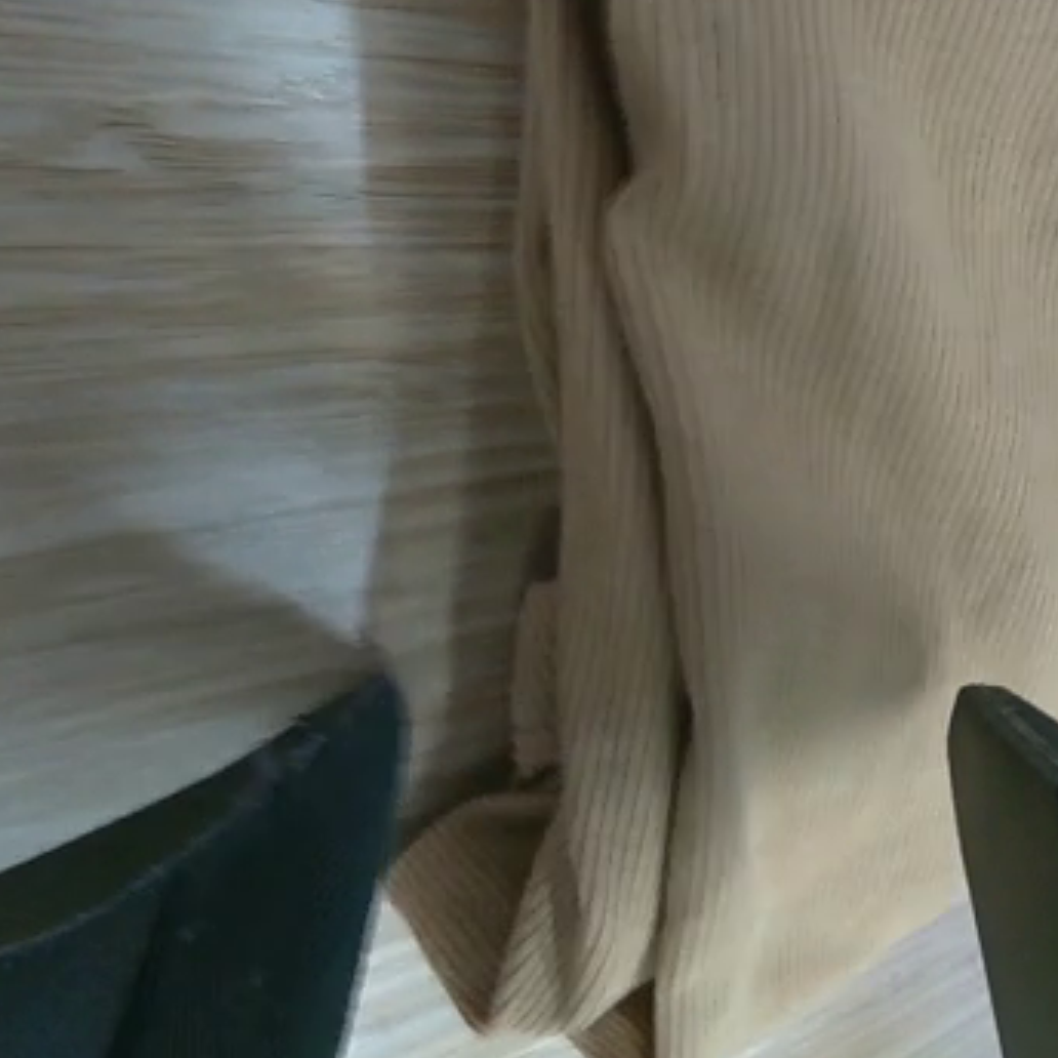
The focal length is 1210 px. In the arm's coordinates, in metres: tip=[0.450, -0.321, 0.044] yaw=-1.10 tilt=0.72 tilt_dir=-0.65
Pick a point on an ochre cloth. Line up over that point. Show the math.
Ochre cloth: pixel (961, 130)
Spot straight below the gripper: (680, 698)
Offset right in the picture ≈ 0.027 m
Offset up in the picture ≈ 0.067 m
Picture right, in the arm's axes = (cos(yaw), sin(yaw)) = (cos(-1.10), sin(-1.10)) = (0.454, -0.891)
Picture up, in the arm's axes = (-sin(yaw), cos(yaw)) = (0.891, 0.454)
Move = offset right × picture right + offset up × picture up = 0.027 × (0.454, -0.891) + 0.067 × (0.891, 0.454) = (0.072, 0.006) m
New position = tip + move = (0.450, -0.321) + (0.072, 0.006) = (0.522, -0.315) m
Length of the move = √(0.072² + 0.006²) = 0.072 m
Lined up to begin with (within 0.02 m)? 0.072 ≥ 0.02, so no
